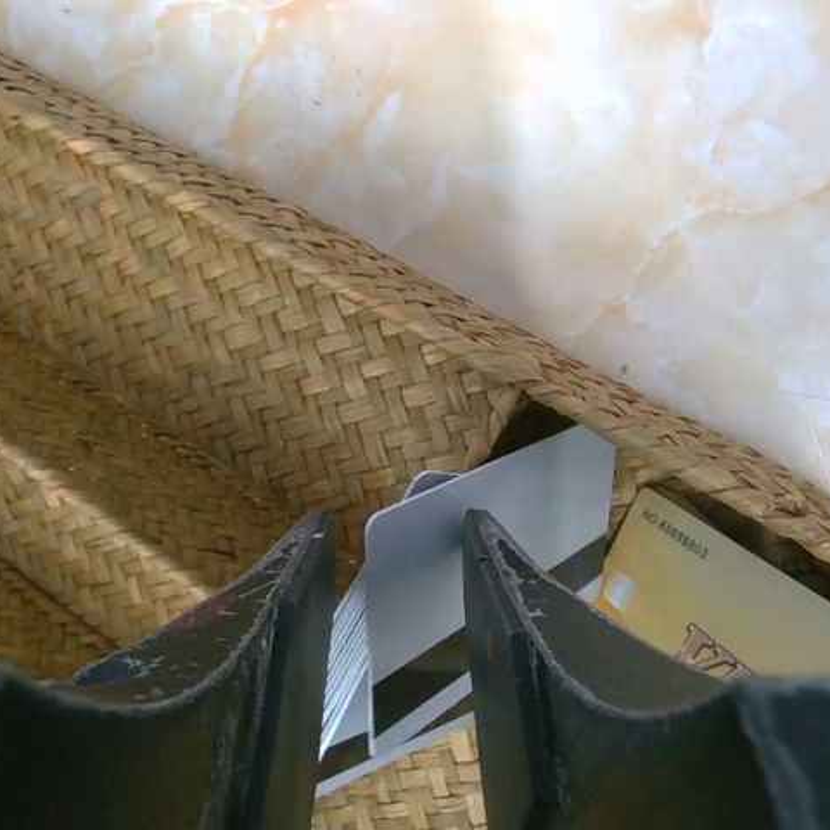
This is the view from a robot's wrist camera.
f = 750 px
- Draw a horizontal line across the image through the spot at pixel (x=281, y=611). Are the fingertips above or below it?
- above
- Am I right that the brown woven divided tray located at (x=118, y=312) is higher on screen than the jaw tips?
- yes
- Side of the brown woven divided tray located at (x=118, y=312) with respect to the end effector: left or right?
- left
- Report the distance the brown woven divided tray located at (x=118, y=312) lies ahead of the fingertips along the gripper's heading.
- approximately 10.9 centimeters
